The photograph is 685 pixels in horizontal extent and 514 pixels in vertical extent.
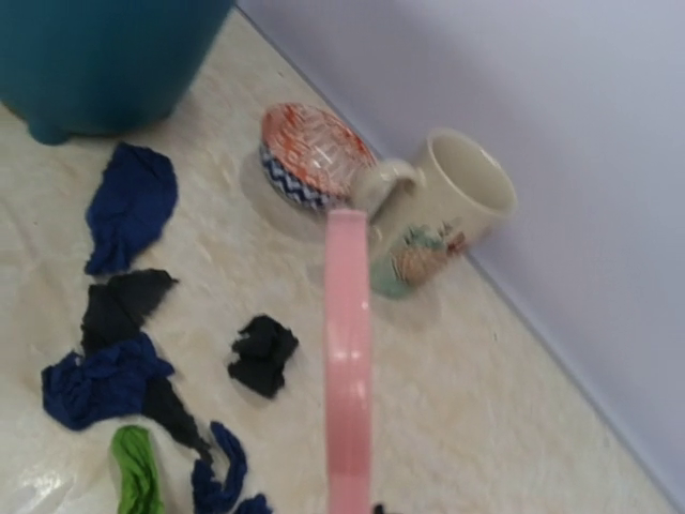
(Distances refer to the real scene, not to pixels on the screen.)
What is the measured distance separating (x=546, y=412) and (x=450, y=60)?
0.388 meters

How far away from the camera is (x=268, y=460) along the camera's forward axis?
1.137ft

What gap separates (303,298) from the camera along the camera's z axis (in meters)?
0.449

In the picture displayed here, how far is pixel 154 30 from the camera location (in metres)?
0.344

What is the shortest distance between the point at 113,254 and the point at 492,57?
42.3 cm

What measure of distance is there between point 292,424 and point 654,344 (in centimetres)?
41.4

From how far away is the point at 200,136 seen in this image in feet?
1.647

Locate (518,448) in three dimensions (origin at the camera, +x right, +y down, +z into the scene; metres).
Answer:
(0.167, 0.176, 0.473)

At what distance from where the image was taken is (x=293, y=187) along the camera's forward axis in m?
0.459

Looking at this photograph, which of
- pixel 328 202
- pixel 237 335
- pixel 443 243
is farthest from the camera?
pixel 328 202

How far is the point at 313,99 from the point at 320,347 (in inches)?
13.48

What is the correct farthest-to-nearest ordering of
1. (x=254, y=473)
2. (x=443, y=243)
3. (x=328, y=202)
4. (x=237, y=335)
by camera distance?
(x=328, y=202) > (x=443, y=243) > (x=237, y=335) > (x=254, y=473)

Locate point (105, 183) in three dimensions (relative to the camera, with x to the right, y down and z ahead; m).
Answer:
(-0.181, -0.057, 0.404)

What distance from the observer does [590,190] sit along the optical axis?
1.752 feet

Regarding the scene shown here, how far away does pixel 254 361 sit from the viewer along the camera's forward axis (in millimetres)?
368

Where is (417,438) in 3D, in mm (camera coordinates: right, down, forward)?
(65, 145, 422)

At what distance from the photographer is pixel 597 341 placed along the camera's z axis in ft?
1.905

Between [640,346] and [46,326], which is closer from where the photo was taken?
[46,326]

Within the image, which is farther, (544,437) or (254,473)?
(544,437)

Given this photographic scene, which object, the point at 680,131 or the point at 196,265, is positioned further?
the point at 680,131

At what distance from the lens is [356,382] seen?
0.355 feet

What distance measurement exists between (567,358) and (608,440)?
0.345ft

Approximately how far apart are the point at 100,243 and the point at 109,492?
16.9cm
